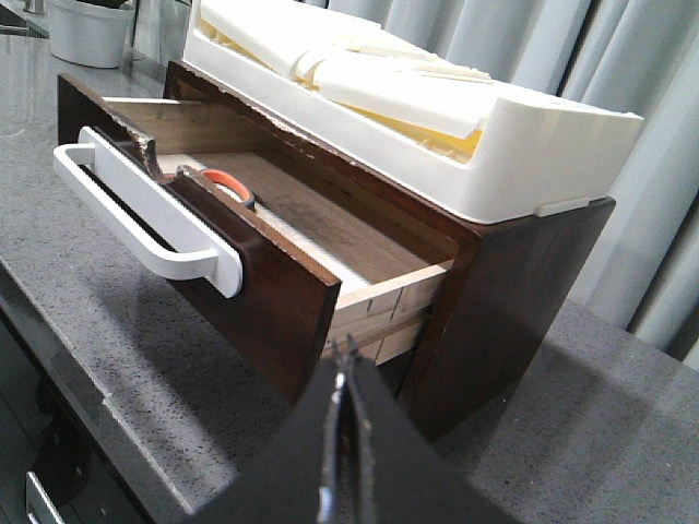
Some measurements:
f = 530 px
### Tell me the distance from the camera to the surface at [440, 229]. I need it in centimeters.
32.0 centimeters

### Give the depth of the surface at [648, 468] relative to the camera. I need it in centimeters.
49.2 centimeters

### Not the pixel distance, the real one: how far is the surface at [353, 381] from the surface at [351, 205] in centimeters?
41.3 centimeters

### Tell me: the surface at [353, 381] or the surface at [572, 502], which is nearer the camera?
the surface at [353, 381]

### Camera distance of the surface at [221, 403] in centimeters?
41.7 centimeters

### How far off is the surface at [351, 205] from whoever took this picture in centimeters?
50.3 centimeters

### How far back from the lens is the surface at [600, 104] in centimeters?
70.1 centimeters

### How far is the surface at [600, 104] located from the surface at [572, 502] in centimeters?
49.8 centimeters

